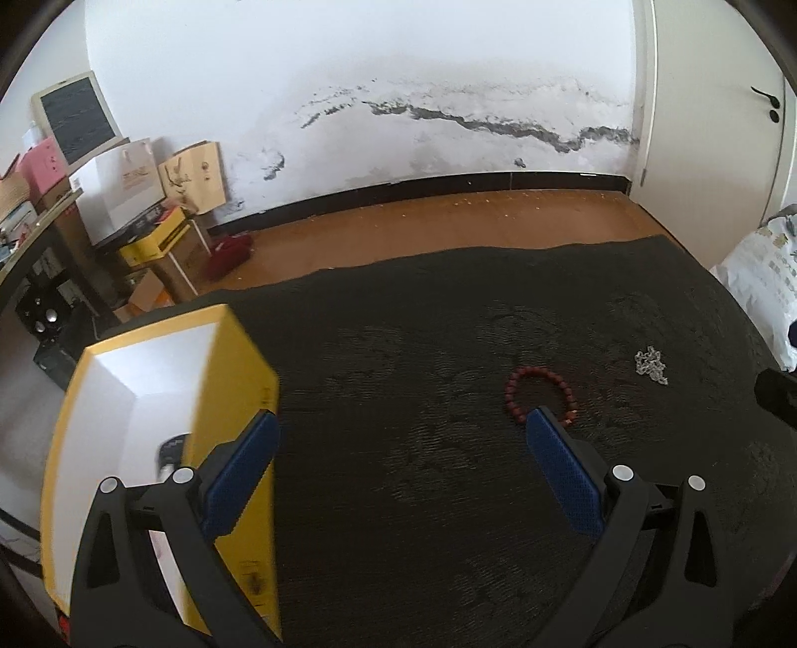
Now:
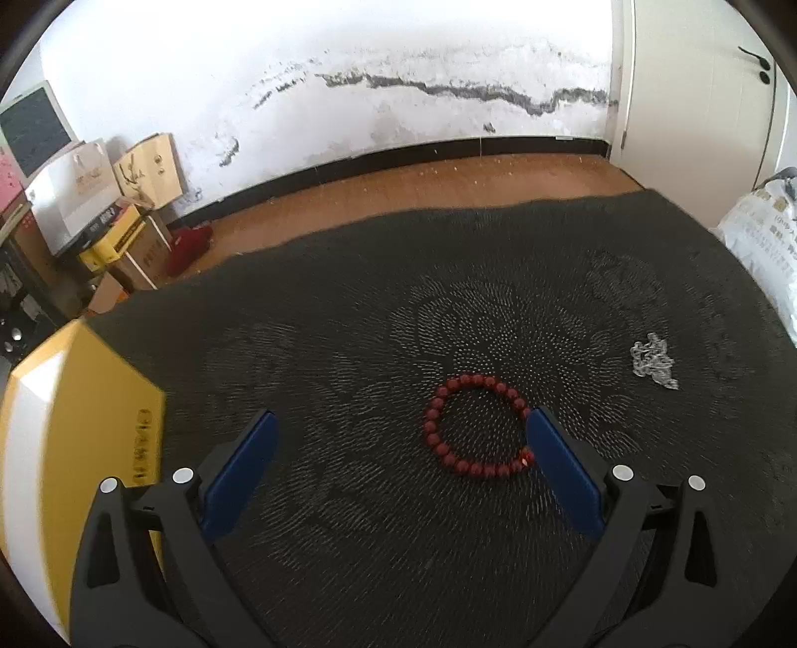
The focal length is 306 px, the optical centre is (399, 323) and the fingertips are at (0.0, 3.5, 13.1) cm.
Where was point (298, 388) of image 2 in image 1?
[409, 374]
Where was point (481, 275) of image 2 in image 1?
[534, 301]
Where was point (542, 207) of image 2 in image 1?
[575, 250]
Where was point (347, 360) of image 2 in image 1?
[447, 355]
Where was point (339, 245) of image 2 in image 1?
[425, 271]
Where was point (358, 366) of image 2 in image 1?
[456, 359]
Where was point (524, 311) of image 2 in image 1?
[563, 327]
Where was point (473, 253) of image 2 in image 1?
[528, 285]
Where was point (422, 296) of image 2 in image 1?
[495, 314]
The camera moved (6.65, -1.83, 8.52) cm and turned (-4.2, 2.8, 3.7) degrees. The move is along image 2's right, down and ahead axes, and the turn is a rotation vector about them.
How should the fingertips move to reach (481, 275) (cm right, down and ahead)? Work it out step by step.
Same point in image 1: (534, 301)
Lens distortion: too large to triangulate
Depth ≈ 23.1 cm
Right of the camera ≈ 6.4 cm
Down from the camera ≈ -3.7 cm
Offset = (right, down, depth) - fingertips = (6.4, -3.7, 23.1) - (0.0, 3.5, 13.1) = (6.4, -7.2, 10.0) cm
Between the fingers? no
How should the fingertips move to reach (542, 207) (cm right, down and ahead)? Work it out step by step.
Same point in image 1: (575, 250)
Lens distortion: too large to triangulate
Depth ≈ 28.2 cm
Right of the camera ≈ 15.2 cm
Down from the camera ≈ -12.3 cm
Offset = (right, down, depth) - fingertips = (15.2, -12.3, 28.2) - (0.0, 3.5, 13.1) = (15.2, -15.8, 15.1) cm
Between the fingers? no
